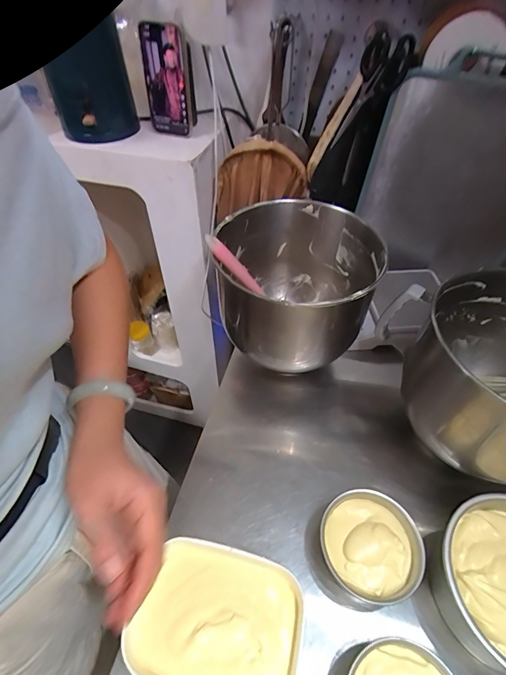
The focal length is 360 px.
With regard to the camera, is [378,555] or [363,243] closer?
[378,555]

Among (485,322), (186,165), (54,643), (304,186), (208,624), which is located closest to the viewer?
(208,624)

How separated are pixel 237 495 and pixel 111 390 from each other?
22.5 centimetres

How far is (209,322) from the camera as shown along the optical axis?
2.956 feet

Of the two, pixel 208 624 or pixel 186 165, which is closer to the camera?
pixel 208 624

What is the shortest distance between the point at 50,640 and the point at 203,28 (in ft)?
2.733

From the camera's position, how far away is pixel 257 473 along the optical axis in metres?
0.484

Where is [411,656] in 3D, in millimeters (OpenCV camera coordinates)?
(151, 304, 344)

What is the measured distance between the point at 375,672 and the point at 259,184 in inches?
28.35

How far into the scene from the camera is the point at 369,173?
2.039 ft

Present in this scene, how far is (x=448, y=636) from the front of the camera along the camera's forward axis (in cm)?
38.3

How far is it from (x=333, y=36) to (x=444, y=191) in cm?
36.1

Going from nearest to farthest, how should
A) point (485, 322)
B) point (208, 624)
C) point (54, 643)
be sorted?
point (208, 624)
point (54, 643)
point (485, 322)

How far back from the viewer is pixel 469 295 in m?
0.480

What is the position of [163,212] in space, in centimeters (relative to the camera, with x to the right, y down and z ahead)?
(-17.7, -24.7, 71.2)

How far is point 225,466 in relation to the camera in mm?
487

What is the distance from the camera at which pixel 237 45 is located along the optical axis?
2.372 ft

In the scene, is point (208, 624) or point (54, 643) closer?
point (208, 624)

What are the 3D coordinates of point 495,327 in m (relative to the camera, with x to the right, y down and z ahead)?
(0.343, -0.015, 0.511)

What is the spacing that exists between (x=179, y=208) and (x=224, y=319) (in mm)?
293

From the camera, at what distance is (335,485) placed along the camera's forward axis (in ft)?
1.566

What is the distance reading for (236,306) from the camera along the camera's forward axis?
1.656 feet

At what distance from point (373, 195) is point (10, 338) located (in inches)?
23.75
